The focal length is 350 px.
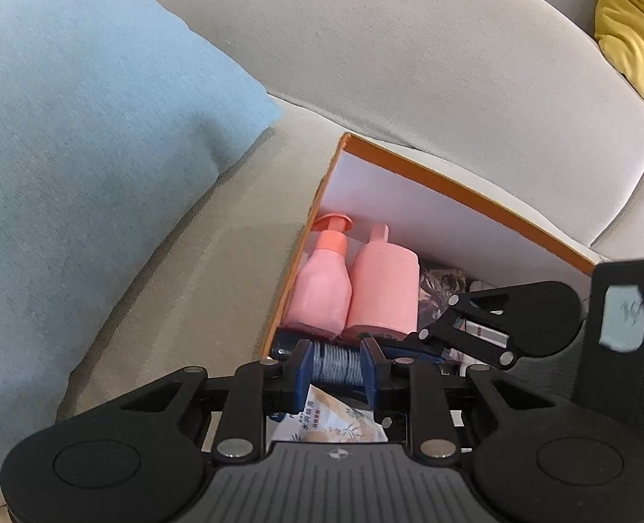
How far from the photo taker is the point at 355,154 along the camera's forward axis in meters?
0.208

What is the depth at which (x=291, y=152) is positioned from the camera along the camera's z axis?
359mm

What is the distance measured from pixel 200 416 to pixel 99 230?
162mm

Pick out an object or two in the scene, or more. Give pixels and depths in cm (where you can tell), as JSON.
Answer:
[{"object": "light blue cushion", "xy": [82, 164], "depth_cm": 15.9}, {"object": "white Vaseline tube", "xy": [332, 424]}, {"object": "pink pump bottle", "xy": [322, 289], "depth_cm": 21.1}, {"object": "orange-rimmed white box", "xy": [429, 178], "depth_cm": 20.8}]

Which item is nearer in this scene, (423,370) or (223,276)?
(423,370)

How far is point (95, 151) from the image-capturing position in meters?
0.167

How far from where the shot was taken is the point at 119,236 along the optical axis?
0.669 feet

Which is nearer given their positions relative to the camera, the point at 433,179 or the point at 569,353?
the point at 569,353

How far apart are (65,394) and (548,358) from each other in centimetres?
30.5

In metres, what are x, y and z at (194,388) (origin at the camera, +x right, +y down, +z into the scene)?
(-0.033, 0.033, 0.080)

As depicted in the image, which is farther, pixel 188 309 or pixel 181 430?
pixel 188 309

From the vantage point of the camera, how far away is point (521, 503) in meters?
0.038

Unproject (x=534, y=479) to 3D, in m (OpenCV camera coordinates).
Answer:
(0.037, 0.039, 0.043)

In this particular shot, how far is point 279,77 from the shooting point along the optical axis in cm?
40.1

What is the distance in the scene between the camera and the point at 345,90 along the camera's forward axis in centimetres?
40.2

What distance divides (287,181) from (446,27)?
275 mm

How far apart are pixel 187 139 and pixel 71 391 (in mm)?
217

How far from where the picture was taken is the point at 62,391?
0.564 feet
